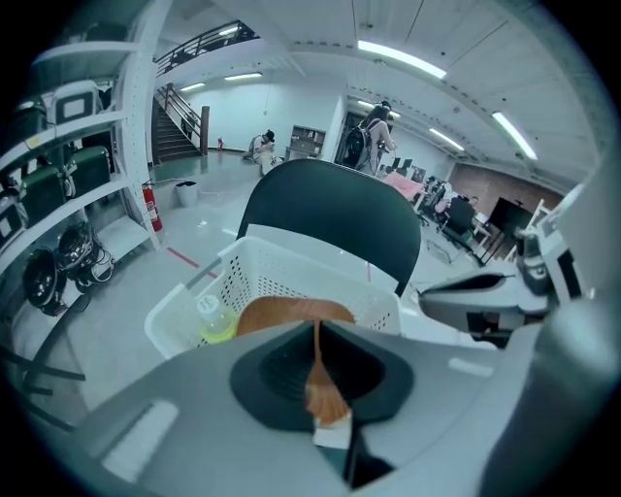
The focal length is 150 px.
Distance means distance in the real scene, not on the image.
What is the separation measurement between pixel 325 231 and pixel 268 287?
0.206m

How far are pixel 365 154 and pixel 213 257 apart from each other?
1.674 metres

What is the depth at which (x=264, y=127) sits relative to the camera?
319.7 cm

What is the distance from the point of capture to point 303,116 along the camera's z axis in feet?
9.604

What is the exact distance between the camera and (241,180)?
2359mm

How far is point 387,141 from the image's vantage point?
3.963 feet

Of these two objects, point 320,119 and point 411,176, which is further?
point 320,119

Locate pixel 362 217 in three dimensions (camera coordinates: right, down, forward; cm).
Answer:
(10.6, -6.8, 31.6)

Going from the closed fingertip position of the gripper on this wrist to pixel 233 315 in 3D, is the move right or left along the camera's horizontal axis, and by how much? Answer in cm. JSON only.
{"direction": "left", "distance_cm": 12.3}

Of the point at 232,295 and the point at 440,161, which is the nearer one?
the point at 232,295

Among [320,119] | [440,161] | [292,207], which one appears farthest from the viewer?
[440,161]

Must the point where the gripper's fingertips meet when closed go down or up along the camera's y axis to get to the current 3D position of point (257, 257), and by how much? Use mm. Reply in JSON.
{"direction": "up", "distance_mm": 32}

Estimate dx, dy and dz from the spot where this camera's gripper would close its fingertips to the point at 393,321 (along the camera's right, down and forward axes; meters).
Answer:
(0.134, 0.080, 0.121)

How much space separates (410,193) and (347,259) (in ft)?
5.563

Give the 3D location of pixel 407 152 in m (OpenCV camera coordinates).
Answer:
(3.418, -3.569, 4.356)

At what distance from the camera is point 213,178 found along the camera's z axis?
174.3 centimetres

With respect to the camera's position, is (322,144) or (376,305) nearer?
(376,305)

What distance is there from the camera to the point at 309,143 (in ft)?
10.610

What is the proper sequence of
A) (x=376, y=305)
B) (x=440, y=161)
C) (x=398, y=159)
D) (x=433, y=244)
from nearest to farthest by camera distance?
(x=376, y=305) → (x=433, y=244) → (x=398, y=159) → (x=440, y=161)

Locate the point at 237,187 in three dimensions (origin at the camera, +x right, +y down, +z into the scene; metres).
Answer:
(-1.269, -0.986, 2.115)

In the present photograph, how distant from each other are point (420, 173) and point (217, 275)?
11.697 feet

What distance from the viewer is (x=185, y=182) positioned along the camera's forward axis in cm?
131.0

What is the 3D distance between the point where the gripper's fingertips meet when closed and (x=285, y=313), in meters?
0.211

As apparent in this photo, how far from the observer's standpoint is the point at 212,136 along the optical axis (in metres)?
3.458

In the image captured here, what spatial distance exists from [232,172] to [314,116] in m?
2.546

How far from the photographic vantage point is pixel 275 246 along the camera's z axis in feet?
0.961

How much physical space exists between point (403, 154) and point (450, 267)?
4.764 metres
